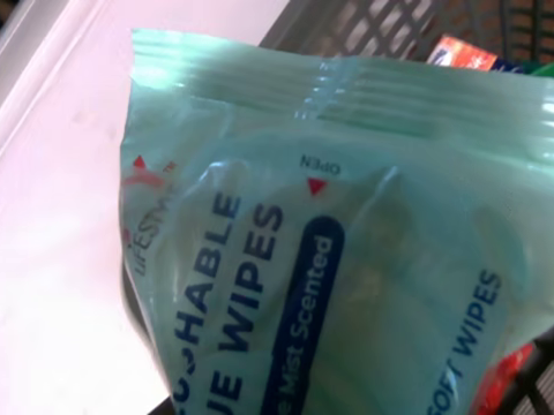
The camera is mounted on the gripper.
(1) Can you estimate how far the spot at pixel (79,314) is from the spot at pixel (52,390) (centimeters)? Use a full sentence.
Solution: The estimated distance from the spot at pixel (79,314) to the spot at pixel (52,390) is 10.3 cm.
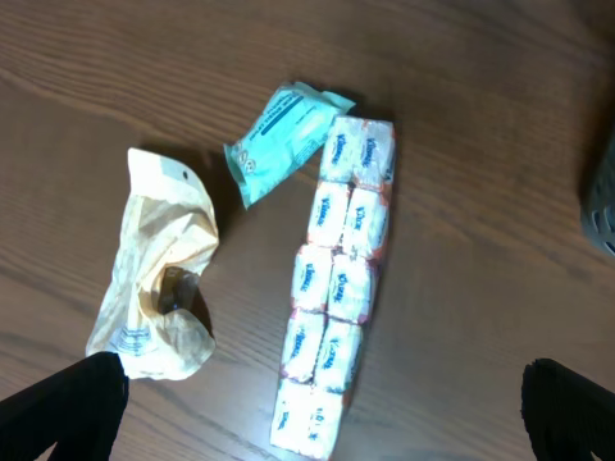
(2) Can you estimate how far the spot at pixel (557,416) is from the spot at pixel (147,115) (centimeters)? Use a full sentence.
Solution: The estimated distance from the spot at pixel (557,416) to the spot at pixel (147,115) is 44.7 cm.
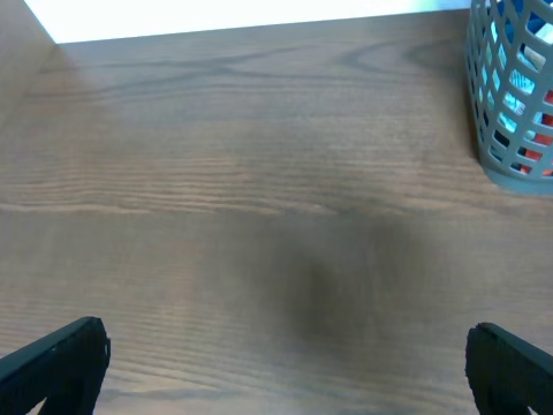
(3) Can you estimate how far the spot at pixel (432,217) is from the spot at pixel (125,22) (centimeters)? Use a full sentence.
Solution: The estimated distance from the spot at pixel (432,217) to the spot at pixel (125,22) is 59.5 cm.
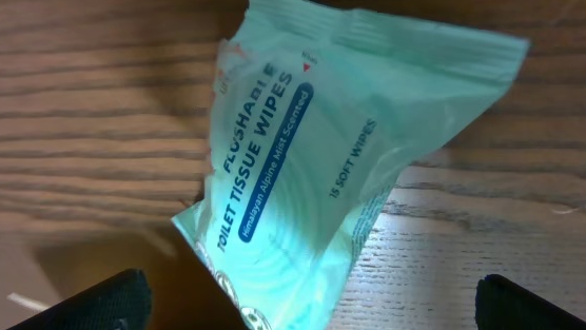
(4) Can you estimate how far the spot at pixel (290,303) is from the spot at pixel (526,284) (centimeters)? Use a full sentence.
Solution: The estimated distance from the spot at pixel (290,303) to the spot at pixel (526,284) is 10.7 cm.
